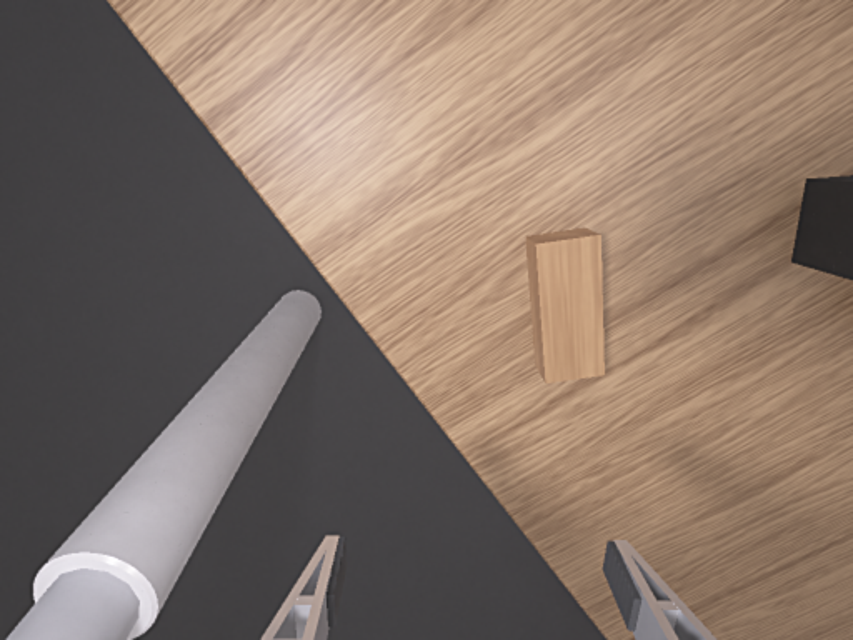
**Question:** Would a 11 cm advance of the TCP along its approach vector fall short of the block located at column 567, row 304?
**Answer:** Yep.

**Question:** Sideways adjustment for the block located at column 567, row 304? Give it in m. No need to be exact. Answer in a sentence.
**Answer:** Relative to the jaws, the side-to-side position of the block located at column 567, row 304 is 0.07 m to the right.

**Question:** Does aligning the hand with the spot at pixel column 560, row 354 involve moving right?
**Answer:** Yep.

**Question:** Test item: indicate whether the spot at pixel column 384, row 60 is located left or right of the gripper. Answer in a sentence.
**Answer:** Relative to my fingers, the spot at pixel column 384, row 60 is on my left.

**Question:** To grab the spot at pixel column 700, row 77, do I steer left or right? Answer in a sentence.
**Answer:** With the gripper as reference, the spot at pixel column 700, row 77 sits to the right.

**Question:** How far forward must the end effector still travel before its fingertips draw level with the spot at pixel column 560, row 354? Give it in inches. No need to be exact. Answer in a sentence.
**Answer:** Projected onto the approach axis, the distance from the fingertips to the spot at pixel column 560, row 354 comes to 6 in.

